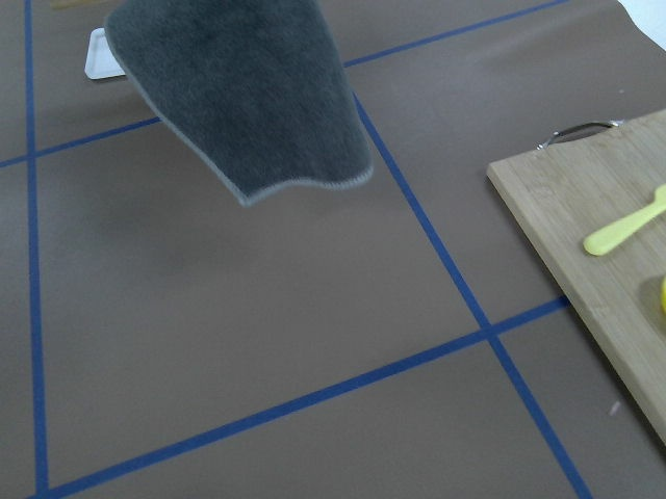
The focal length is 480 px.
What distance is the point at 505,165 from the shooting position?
51.2cm

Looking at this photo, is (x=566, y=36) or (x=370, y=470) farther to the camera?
(x=566, y=36)

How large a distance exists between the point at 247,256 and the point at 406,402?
0.693ft

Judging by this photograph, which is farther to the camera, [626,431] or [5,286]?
[5,286]

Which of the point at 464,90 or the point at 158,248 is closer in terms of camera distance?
the point at 158,248

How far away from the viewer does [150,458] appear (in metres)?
0.392

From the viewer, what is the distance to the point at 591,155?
1.676 feet

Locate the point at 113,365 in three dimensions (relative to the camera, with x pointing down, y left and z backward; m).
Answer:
(0.107, 0.200, -0.436)

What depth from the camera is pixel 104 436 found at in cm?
40.3

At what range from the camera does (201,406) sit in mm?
411

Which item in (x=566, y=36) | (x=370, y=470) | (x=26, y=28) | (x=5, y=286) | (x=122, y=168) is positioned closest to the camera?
(x=370, y=470)

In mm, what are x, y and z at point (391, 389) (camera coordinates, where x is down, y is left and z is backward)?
(120, -49, -409)

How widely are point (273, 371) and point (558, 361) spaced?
0.810ft

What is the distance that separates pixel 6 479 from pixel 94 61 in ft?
1.765

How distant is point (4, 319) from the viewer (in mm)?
468

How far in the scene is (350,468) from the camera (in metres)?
0.379

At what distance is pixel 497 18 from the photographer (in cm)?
67.2

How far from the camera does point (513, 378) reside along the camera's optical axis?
40.8 cm

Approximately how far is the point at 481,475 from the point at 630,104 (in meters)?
0.464

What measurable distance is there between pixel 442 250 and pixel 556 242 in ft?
0.346

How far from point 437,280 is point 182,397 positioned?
25.5 centimetres

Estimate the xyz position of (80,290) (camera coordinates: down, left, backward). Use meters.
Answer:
(0.043, 0.253, -0.480)

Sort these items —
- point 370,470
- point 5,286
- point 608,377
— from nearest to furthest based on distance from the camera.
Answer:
point 370,470
point 608,377
point 5,286
